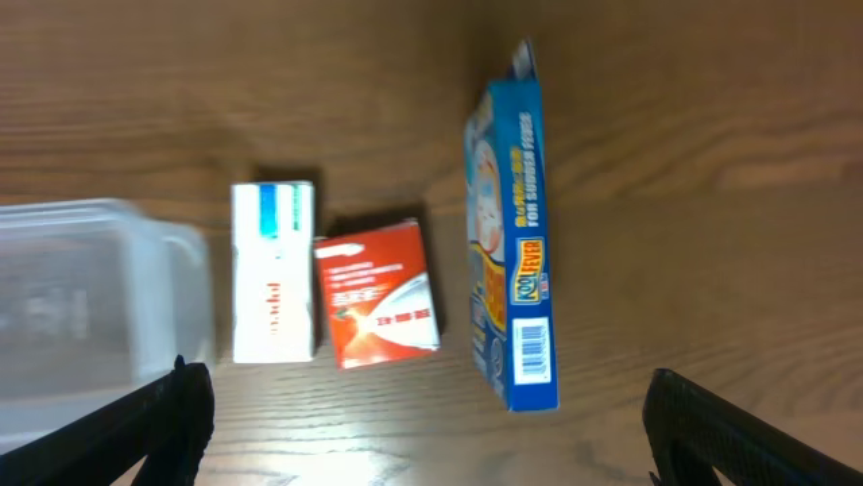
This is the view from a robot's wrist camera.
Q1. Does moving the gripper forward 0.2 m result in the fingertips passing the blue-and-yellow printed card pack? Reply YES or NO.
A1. YES

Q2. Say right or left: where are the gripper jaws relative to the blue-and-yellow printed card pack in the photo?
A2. left

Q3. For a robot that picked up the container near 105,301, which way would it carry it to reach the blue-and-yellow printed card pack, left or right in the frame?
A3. right

